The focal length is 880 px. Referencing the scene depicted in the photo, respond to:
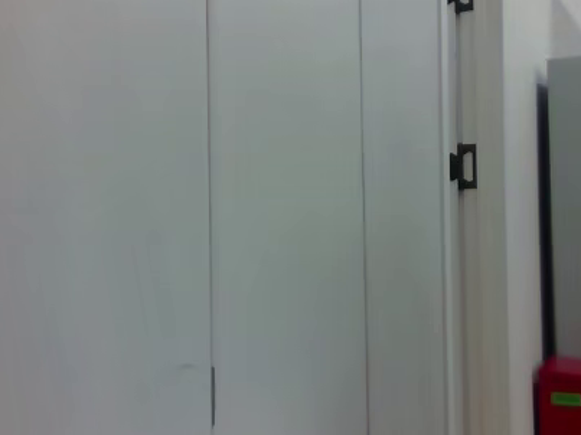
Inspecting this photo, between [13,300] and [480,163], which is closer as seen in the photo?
[13,300]

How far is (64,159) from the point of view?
461 mm

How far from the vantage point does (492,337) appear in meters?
1.386

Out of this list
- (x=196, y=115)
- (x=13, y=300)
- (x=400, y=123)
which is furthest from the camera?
(x=400, y=123)

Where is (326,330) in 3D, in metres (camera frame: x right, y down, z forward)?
(0.034, 0.107, 0.829)

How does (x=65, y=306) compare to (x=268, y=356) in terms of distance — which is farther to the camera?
(x=268, y=356)

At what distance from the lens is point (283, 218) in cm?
73.7

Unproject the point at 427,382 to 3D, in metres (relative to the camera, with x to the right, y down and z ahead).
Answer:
(0.182, 0.220, 1.179)

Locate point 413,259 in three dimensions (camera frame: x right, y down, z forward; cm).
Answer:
(15.5, 5.4, 111.6)

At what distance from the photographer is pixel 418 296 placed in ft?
3.757

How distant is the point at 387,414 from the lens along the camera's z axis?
1.011 meters

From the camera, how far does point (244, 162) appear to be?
0.670 m

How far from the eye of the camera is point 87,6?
0.479 metres

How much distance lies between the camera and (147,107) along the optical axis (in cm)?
53.9

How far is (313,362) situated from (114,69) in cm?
38.8

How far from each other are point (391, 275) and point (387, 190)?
101mm

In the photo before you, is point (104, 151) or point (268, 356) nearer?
point (104, 151)

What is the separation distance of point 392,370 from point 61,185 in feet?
2.137

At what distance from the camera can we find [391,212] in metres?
1.037

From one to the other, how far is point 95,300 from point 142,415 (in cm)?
9.1

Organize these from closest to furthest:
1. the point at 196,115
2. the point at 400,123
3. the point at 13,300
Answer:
the point at 13,300 < the point at 196,115 < the point at 400,123

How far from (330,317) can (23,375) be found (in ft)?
1.448

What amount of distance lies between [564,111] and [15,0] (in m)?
1.689
